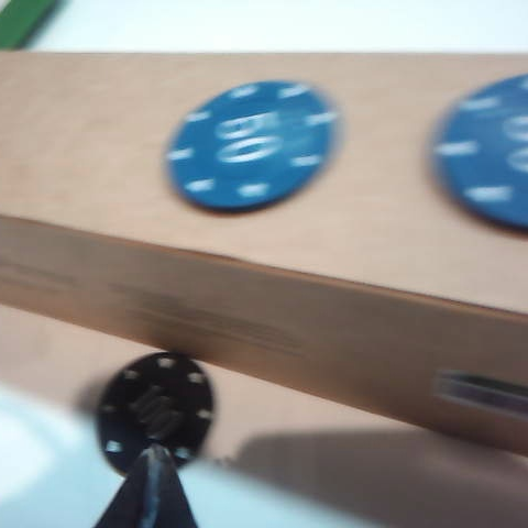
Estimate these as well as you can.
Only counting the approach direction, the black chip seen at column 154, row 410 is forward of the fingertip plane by 4.8 cm.
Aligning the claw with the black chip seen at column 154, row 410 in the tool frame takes 0.7 cm left and 4.1 cm down.
